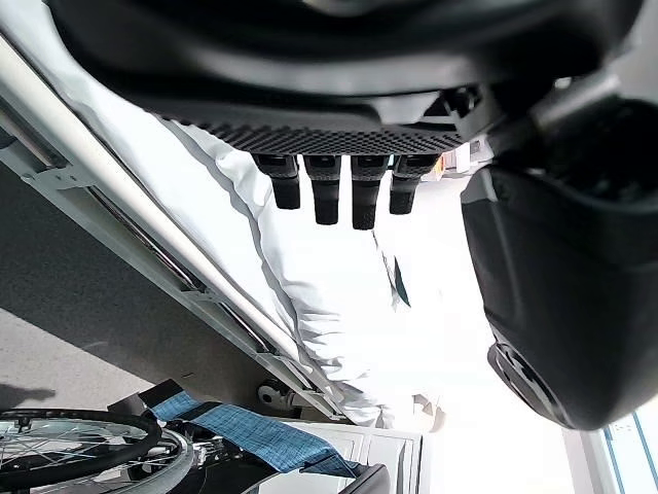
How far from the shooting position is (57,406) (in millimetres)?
653

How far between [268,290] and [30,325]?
21.79 inches

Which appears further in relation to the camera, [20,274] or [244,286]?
[20,274]

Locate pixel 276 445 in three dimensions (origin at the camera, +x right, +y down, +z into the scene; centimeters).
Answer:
(-11.0, 29.9, 49.6)

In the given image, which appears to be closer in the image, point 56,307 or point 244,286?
point 244,286

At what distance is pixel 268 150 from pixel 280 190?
0.07m

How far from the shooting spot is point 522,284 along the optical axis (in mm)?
65

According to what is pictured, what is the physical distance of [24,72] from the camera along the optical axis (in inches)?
8.92

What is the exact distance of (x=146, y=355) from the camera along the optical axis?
82.1 centimetres

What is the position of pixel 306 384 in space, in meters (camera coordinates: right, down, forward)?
(-0.075, 0.248, 0.608)

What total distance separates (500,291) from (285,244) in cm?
37.7

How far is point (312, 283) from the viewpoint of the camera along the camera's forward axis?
0.49m

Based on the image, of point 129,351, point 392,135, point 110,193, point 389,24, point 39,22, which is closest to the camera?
point 389,24

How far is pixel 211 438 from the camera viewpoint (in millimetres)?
505

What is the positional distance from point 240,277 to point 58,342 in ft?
1.80

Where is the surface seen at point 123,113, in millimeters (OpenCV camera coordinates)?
(-200, -131, 280)

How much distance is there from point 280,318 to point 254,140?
17.15 inches

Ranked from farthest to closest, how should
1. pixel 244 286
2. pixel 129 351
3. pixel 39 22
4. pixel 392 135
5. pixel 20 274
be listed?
pixel 129 351
pixel 20 274
pixel 244 286
pixel 39 22
pixel 392 135

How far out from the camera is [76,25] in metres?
0.04

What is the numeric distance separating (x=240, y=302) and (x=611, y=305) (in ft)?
1.41

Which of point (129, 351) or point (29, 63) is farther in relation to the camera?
point (129, 351)

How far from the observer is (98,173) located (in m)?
0.28

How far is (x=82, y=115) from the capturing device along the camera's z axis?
261mm
